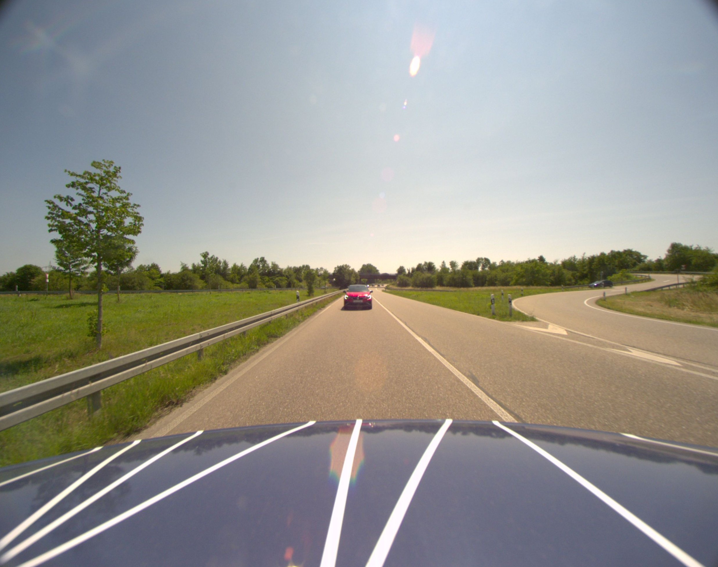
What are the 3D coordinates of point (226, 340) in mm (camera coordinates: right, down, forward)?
(-2881, 1247, 5776)

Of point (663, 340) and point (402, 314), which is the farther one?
point (402, 314)

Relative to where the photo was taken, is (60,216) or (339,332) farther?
(339,332)

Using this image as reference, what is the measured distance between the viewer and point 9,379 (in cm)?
525

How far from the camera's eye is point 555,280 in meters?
74.5

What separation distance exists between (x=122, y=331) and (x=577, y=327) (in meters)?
16.7

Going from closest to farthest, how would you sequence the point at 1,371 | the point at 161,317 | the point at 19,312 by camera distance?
the point at 1,371 → the point at 161,317 → the point at 19,312

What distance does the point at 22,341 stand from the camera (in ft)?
25.1

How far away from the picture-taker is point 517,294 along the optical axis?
3323 cm

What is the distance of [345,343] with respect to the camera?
765 cm

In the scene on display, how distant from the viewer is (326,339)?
833 cm

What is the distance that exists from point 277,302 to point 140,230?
14.4 metres

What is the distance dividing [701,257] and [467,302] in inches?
3829

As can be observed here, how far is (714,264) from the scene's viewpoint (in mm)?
65146

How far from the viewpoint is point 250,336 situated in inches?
293

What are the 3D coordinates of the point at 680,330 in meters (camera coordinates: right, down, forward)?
(11.59, 1.72, 9.52)

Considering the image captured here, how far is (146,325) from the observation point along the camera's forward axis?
10917 millimetres

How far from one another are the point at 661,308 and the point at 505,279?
57.0 meters

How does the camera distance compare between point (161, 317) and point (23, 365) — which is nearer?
point (23, 365)

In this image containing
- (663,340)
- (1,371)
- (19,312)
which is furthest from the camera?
(19,312)

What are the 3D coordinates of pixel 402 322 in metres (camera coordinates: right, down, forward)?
(1.84, 1.67, 11.17)

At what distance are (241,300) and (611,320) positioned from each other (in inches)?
949

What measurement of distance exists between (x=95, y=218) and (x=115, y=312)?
10.9m
